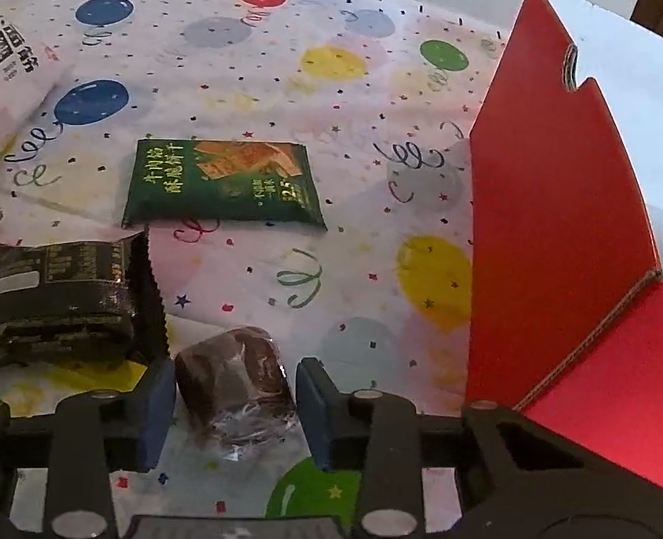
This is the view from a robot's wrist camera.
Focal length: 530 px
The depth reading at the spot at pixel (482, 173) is 26.4 cm.
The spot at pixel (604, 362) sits 12.0 cm from the camera.
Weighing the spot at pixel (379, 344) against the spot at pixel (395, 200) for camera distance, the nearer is the spot at pixel (379, 344).
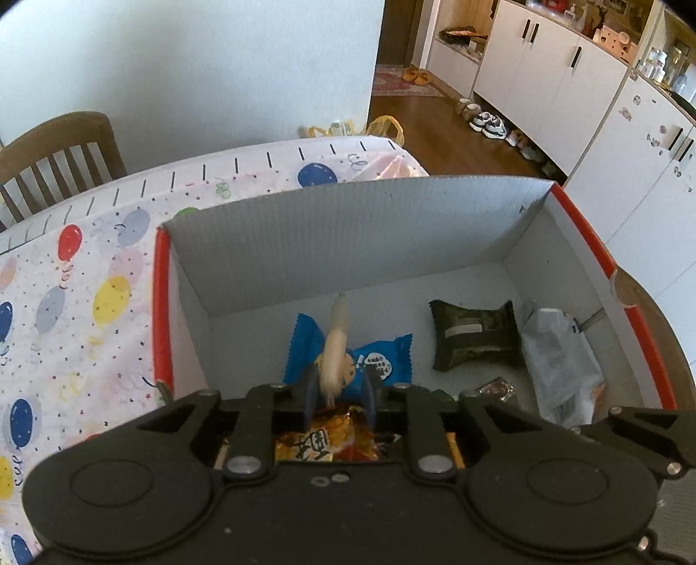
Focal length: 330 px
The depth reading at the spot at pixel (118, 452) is 5.4 cm.
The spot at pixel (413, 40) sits 202.2 cm from the camera.
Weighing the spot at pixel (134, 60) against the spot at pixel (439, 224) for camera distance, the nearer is the spot at pixel (439, 224).
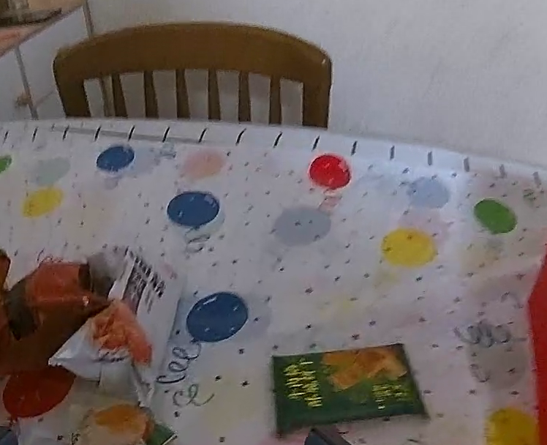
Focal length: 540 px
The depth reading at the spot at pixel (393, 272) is 38.8 cm.
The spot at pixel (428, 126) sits 120.0 cm from the camera.
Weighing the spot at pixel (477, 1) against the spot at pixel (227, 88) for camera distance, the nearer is the spot at pixel (227, 88).
